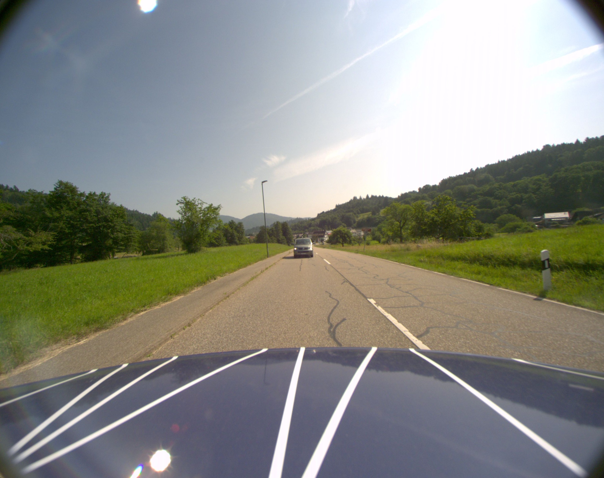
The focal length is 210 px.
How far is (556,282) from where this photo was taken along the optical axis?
593 centimetres

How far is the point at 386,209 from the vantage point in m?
46.5

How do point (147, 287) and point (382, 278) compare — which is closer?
point (147, 287)

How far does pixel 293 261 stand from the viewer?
1716 cm

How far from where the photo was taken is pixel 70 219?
4252 cm

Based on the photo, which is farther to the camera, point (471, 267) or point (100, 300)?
point (471, 267)

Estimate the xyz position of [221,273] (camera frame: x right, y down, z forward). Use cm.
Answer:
(-392, 153, 1025)

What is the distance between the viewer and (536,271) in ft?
22.6

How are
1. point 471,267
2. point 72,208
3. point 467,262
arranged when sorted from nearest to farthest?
point 471,267
point 467,262
point 72,208

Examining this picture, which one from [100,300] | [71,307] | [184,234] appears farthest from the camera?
[184,234]

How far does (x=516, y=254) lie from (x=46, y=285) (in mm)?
18593

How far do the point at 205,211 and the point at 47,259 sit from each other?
40625 mm

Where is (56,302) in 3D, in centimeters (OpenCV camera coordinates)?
(-683, 168, 587)

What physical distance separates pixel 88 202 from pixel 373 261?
55489 mm

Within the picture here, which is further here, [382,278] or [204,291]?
[382,278]

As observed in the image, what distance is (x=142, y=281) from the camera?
8.45 meters

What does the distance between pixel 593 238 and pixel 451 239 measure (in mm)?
26156

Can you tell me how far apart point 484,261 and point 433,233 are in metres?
27.8

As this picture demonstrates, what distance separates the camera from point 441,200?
3685cm

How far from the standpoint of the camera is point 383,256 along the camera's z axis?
16.1 metres

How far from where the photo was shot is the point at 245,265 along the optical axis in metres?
13.5

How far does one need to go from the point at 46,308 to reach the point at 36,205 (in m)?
58.3

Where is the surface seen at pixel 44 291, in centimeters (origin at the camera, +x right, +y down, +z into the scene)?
(-965, 185, 790)
